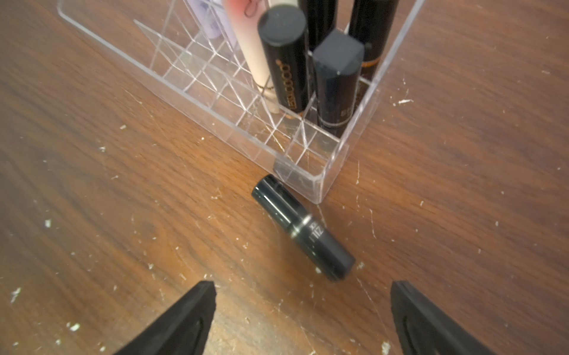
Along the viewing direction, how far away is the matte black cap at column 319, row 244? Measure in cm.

about 12.5 centimetres

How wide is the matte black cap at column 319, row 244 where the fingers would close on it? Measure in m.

about 0.019 metres

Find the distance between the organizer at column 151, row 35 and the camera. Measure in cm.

about 20.9 centimetres

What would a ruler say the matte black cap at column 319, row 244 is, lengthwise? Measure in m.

about 0.079 metres

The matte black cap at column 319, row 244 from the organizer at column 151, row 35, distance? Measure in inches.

about 10.2 inches

